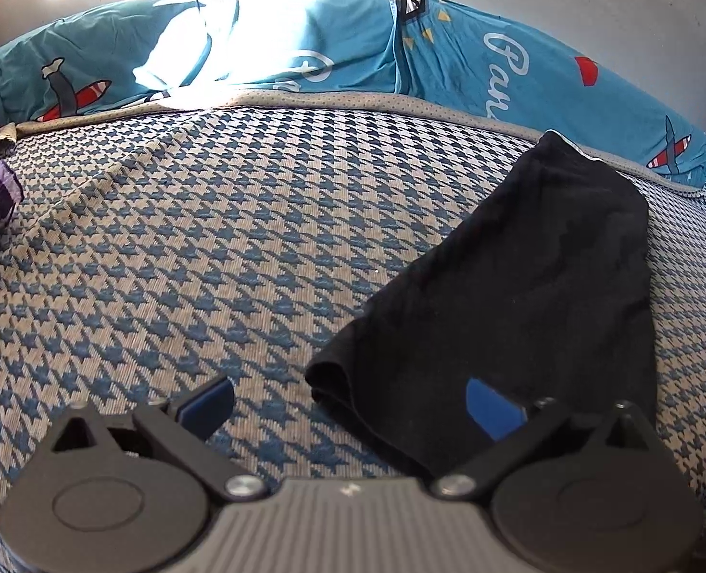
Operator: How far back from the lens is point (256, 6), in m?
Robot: Approximately 0.354 metres.
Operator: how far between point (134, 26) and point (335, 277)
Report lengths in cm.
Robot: Close to 47.4 centimetres.
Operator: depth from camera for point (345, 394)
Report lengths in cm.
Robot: I'd say 16.3 centimetres.
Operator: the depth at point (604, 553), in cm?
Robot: Its depth is about 3.3 centimetres.
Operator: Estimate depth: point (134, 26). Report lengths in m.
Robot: Maybe 0.330 metres.
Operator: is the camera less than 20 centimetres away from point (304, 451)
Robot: yes
